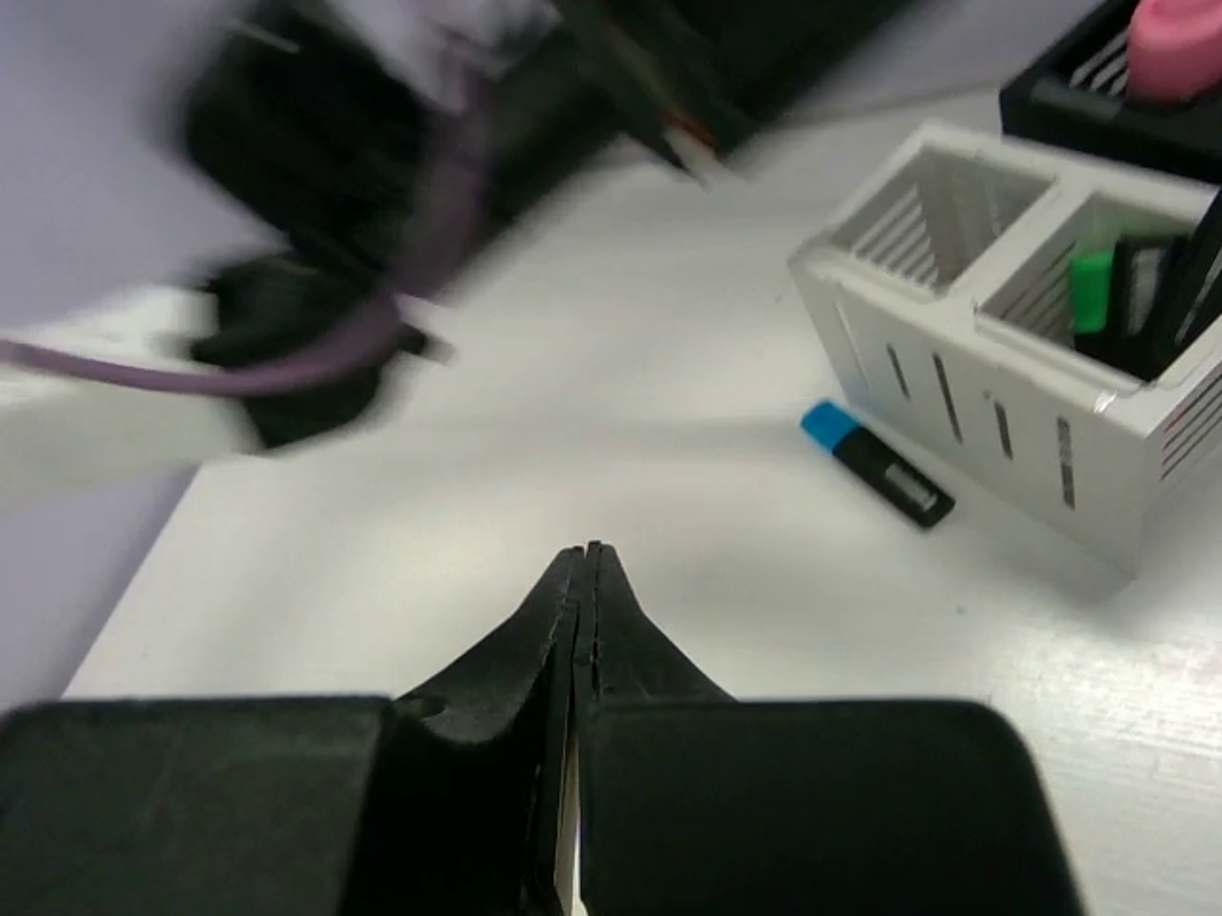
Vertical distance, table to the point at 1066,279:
10.1 centimeters
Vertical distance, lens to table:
39.3 centimeters
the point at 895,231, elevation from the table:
10.2 centimeters
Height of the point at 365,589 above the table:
0.0 centimeters
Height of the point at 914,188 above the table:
11.6 centimeters
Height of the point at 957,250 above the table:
6.5 centimeters
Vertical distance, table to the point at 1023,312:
10.5 centimeters
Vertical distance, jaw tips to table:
27.7 centimeters
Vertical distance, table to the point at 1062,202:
13.1 centimeters
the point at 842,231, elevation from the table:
12.5 centimeters
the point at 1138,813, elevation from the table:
0.0 centimeters
